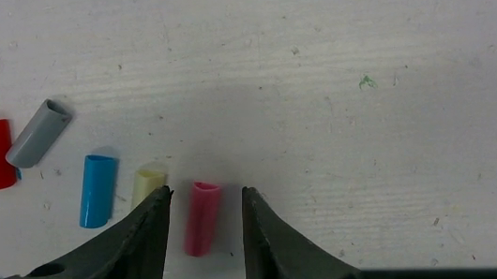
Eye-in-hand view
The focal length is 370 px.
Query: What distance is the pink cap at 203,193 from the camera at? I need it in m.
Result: Around 0.154m.
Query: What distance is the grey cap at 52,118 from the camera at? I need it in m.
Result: Around 0.152m.
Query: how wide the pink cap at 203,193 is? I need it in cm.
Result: Around 1.1cm.
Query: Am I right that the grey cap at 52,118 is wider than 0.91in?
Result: Nope.
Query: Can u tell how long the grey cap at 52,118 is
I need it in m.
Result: Around 0.032m.
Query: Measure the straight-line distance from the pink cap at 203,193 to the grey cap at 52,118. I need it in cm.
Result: Around 7.1cm.
